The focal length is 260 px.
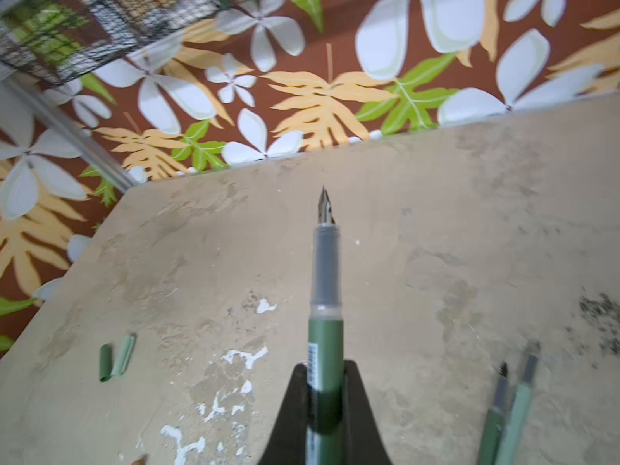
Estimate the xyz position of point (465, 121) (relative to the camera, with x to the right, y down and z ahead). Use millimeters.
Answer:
(283, -188, 465)

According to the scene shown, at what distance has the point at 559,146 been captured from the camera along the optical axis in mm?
363

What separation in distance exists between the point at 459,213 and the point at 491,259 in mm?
75

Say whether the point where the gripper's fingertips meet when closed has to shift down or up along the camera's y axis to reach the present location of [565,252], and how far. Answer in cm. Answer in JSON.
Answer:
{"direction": "up", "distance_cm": 3.0}

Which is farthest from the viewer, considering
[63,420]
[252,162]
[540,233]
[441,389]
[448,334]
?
[252,162]

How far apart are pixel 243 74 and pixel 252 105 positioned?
5.9 centimetres

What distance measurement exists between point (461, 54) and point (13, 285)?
3.208 feet

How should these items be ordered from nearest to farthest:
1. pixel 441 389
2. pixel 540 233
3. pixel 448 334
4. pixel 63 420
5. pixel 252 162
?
pixel 441 389 < pixel 448 334 < pixel 540 233 < pixel 63 420 < pixel 252 162

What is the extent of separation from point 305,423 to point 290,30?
51.1 cm

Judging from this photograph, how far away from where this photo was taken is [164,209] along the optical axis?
0.645m

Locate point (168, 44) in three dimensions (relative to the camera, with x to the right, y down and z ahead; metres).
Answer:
(-0.260, -0.324, 0.488)

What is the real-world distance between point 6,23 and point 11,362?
581 mm

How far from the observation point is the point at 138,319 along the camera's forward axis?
0.462 metres

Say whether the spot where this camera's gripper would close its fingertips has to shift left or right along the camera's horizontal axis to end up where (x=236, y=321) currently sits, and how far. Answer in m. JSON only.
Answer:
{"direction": "left", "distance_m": 0.109}

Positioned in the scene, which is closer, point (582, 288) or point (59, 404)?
point (582, 288)

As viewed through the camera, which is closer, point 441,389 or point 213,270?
point 441,389

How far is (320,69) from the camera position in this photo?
469 millimetres

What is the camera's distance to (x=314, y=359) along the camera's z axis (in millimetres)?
82

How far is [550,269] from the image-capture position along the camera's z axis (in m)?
0.281

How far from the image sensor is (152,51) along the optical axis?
50.4 cm

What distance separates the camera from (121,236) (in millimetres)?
641

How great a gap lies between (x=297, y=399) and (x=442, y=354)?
0.841 feet

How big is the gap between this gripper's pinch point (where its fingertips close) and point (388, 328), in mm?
239

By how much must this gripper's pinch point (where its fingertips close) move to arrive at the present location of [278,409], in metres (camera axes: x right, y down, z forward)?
(-0.038, 0.139, 0.208)

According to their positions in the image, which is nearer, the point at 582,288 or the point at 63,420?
the point at 582,288

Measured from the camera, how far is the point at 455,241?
1.106 feet

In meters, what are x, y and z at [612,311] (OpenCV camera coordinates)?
(0.292, 0.071, 0.243)
